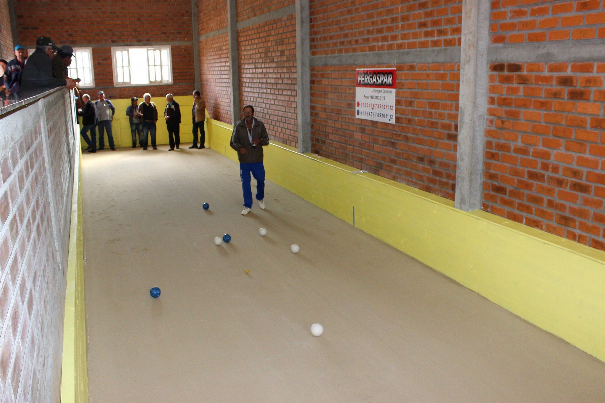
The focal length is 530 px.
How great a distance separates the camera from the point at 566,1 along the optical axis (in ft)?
14.4

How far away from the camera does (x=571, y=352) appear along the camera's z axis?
428 centimetres

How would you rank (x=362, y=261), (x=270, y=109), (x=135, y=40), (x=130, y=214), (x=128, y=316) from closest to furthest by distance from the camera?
(x=128, y=316) < (x=362, y=261) < (x=130, y=214) < (x=270, y=109) < (x=135, y=40)

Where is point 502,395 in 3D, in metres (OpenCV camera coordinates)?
(1.43, 1.39, 3.76)

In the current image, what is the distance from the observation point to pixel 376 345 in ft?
14.8

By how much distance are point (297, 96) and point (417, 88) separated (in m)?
3.69

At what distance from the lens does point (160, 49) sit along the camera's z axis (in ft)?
60.1

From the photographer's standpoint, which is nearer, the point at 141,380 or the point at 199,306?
the point at 141,380

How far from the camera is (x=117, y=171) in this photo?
13.2 metres

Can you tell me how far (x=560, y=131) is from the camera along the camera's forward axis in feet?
15.1

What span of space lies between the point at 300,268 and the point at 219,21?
11.1 m

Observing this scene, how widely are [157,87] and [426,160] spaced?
14.2m

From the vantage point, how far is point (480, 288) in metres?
5.39

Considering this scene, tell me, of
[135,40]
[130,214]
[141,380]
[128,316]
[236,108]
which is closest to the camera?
[141,380]

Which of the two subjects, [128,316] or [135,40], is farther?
[135,40]

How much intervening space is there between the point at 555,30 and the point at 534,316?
2518mm

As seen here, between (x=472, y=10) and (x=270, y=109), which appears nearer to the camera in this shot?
(x=472, y=10)

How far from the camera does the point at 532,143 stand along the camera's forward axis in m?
4.91

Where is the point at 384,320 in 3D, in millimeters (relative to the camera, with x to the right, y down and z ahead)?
(775, 1121, 4959)

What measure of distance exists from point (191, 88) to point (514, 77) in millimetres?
15340

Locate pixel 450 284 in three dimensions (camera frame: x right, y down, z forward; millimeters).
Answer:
(1602, 902, 5671)

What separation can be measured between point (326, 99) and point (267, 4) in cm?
360

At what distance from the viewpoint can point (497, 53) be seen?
5159 millimetres
